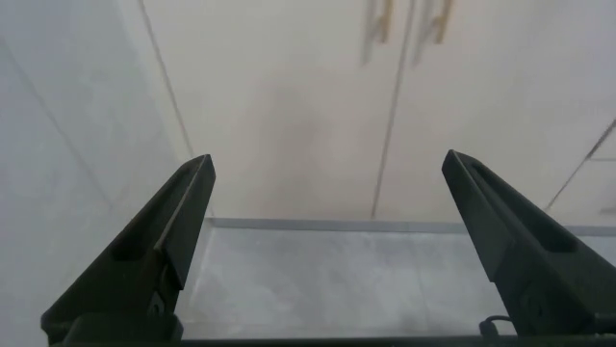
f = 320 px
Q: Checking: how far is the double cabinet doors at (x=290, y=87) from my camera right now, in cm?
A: 52.3 centimeters
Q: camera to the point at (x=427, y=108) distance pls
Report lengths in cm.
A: 55.1 centimeters
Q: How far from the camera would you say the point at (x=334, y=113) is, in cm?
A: 55.7 centimeters
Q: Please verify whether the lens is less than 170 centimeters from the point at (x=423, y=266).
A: yes
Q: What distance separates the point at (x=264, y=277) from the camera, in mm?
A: 796 millimeters
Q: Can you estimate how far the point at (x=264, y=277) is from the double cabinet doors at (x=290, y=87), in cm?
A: 49.3 centimeters
